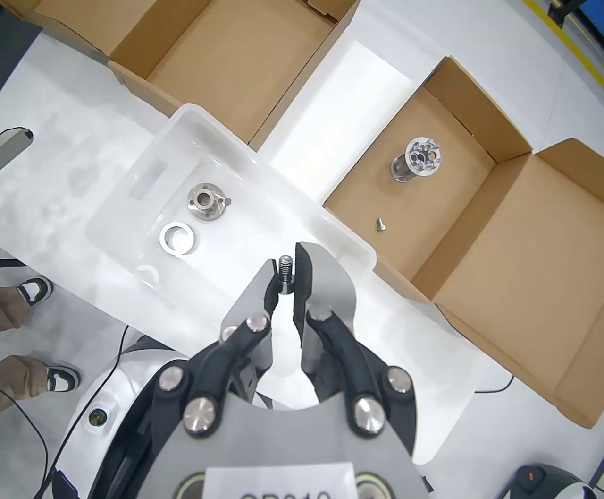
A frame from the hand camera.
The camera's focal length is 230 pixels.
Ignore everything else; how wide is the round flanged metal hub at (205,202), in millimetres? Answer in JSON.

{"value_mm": 59}

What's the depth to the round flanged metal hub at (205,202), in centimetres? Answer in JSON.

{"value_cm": 34.4}

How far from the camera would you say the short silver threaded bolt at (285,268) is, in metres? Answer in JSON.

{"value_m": 0.120}

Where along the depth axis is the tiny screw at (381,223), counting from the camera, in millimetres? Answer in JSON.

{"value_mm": 377}

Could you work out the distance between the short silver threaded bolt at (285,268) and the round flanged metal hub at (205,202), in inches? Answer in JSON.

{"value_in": 10.7}

